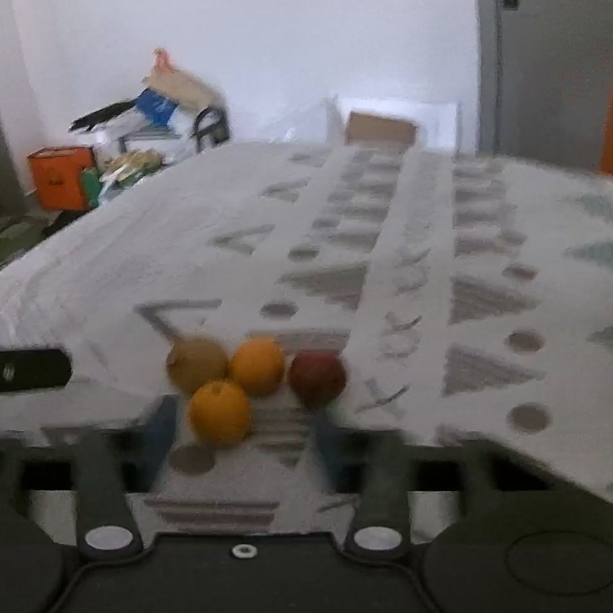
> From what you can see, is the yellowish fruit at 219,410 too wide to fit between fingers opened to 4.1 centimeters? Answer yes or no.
No.
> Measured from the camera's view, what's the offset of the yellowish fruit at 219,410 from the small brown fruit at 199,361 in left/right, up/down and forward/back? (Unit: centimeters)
right: 1.0, then down: 1.6, then back: 2.3
